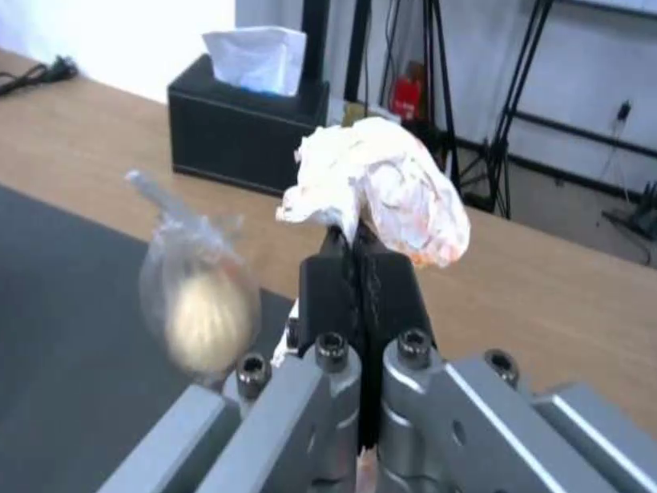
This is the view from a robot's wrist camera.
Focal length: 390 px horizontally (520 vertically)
### Guess how far the crumpled white tissue at (376, 183) is from the lens. I need it in inches.
5.4 in.

### How much larger is the depth of pixel (577, 151) than that of the black tissue box at (247, 130)? I need it in inches.
85.6 in.

### Pixel (632, 398): less than 7 in from camera? Write 1 for yes and 0 for no.
0

### What's the camera depth reading for pixel (135, 265)? I need it in inches.
16.3 in.

